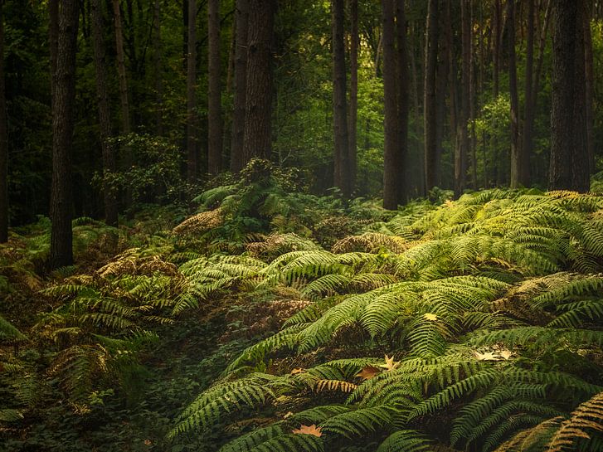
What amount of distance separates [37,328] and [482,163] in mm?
32421

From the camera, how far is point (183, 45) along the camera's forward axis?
917 inches

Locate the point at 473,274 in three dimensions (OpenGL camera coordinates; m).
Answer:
(1.85, -0.53, -5.67)

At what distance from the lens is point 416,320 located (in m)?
4.47

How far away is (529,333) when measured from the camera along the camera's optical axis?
3.75 m

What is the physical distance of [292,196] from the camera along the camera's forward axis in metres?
9.40

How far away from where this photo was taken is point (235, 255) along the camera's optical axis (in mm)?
7840

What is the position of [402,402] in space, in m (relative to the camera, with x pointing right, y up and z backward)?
(0.66, -1.14, -3.41)

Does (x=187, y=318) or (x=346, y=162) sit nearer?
(x=187, y=318)

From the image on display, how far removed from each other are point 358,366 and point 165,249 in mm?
5117

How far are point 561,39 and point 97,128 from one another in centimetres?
1714

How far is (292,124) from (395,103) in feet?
26.3

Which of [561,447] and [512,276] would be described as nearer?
[561,447]

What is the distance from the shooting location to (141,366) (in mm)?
5041

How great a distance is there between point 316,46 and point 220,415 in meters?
18.1

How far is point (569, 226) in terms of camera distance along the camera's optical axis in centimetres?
622

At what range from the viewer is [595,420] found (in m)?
2.99

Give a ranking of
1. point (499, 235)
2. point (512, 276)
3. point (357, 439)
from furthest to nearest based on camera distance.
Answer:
point (499, 235) → point (512, 276) → point (357, 439)

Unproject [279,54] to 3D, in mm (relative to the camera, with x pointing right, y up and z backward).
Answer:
(-825, 6343, -19519)

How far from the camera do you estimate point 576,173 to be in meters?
9.45

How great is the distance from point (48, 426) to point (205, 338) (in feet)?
6.79

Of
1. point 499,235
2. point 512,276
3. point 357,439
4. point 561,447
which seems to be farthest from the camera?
point 499,235

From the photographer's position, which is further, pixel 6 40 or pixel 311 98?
pixel 311 98
